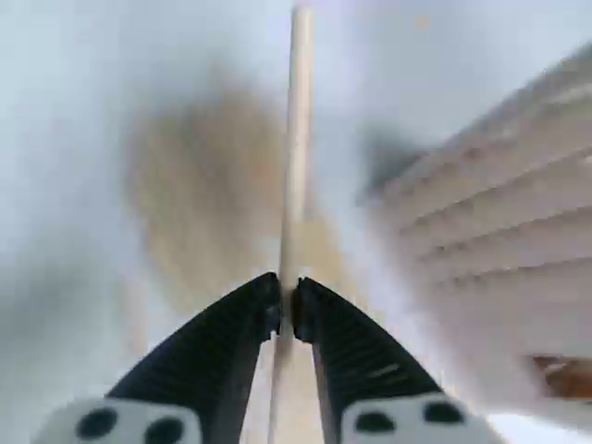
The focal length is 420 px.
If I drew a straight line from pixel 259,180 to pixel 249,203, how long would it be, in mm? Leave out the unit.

14

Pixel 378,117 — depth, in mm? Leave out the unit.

256

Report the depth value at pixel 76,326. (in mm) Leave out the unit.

189

